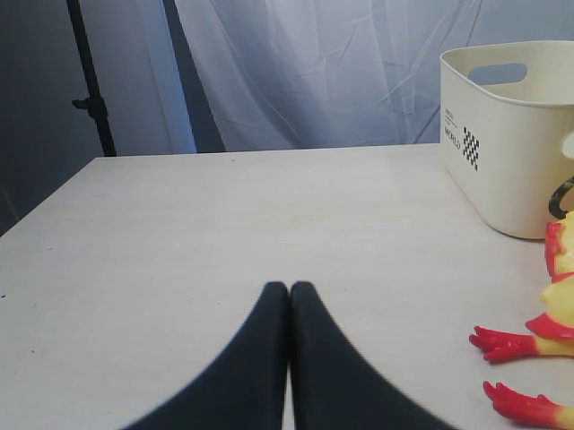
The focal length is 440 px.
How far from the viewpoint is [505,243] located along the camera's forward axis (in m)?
0.453

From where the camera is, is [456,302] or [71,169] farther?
[71,169]

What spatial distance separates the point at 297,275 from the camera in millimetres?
440

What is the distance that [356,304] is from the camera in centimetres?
39.7

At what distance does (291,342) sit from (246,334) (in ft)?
0.043

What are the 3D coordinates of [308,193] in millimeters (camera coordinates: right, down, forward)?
(30, -3, 586)

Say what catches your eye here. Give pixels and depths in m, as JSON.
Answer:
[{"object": "dark stand pole", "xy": [88, 81], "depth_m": 0.823}]

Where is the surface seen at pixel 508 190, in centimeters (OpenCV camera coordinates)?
(21.5, -0.5, 42.9)

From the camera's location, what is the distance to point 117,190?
2.141ft

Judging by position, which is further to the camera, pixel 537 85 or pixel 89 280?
pixel 537 85

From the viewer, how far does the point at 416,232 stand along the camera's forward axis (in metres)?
0.484

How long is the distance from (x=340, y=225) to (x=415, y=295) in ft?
0.447

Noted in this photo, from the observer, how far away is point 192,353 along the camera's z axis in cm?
36.7

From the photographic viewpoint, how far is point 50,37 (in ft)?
3.364

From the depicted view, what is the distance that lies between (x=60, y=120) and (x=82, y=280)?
82.0cm

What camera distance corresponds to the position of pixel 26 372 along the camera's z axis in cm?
36.7

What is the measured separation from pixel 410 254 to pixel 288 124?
0.571m

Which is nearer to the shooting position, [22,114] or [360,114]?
[360,114]
